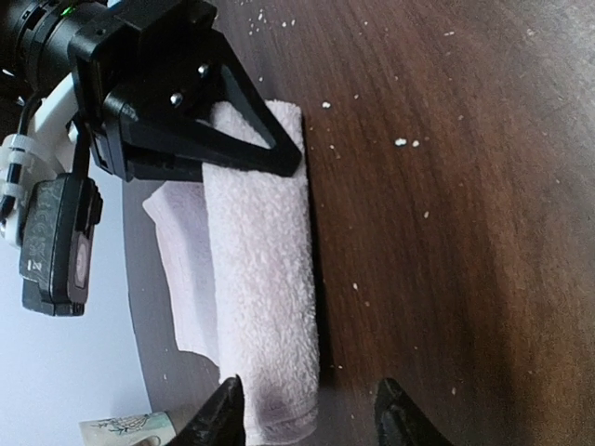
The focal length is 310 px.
Prompt: Would a 0.077 m advance of the TCP along its approach vector fall short of the towel at column 234, row 231?
Response: No

Prompt: How far do I shift left or right to line up with the towel at column 234, row 231?
Response: Close to 0.032 m left.

Prompt: Up or down, in the image from the gripper's camera, to point the fingers at the towel at column 234, row 231?
Response: Up, in its own frame.

